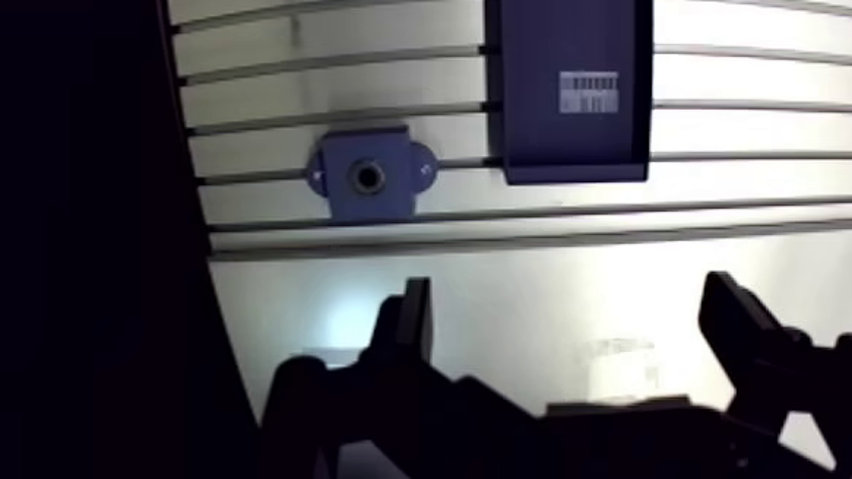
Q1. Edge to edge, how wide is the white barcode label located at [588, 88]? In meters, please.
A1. 0.036 meters.

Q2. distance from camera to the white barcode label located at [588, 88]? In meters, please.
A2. 0.464 meters.

